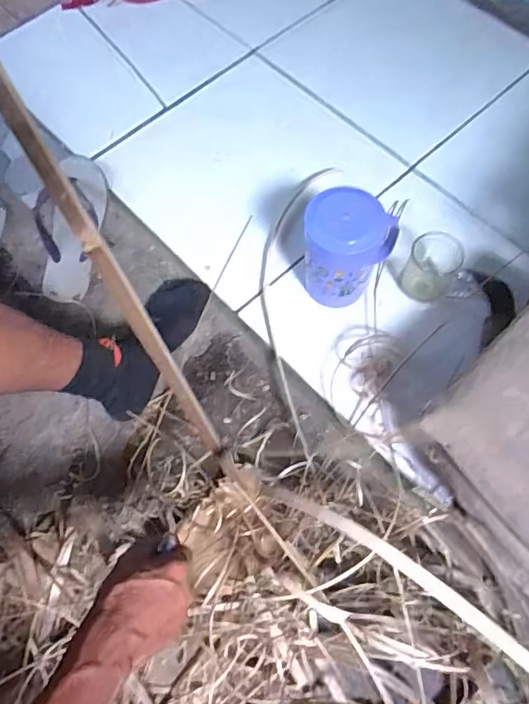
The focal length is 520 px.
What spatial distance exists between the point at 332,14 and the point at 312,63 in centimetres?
12.9

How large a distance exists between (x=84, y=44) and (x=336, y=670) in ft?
3.930

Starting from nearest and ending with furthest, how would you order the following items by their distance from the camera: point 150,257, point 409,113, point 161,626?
point 161,626 → point 150,257 → point 409,113

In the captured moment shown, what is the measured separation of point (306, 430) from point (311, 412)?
27mm

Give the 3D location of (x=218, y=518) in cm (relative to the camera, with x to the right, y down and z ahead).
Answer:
(-5.9, 21.4, 66.5)

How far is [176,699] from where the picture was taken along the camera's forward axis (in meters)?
0.621

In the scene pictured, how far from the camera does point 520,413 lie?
545 mm

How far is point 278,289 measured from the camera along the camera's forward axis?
0.788 metres

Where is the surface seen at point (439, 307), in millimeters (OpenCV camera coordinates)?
(253, -65, 749)

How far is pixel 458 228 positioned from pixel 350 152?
21.4cm

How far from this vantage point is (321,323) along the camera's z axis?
771 mm

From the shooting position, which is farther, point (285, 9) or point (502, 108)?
point (285, 9)

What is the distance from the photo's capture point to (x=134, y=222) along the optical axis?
2.853ft

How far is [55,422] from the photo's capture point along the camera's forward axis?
0.783m

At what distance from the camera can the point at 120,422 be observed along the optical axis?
2.529ft

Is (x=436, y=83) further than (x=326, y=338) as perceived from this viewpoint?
Yes

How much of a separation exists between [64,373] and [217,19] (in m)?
0.799

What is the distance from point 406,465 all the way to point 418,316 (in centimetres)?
21.9

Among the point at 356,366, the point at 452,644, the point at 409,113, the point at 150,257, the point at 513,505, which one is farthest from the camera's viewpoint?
the point at 409,113

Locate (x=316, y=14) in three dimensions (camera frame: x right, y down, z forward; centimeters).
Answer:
(10.4, -67.1, 102.9)

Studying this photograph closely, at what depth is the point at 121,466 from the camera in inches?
28.78

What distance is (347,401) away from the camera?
28.50 inches

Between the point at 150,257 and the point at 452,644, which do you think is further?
the point at 150,257
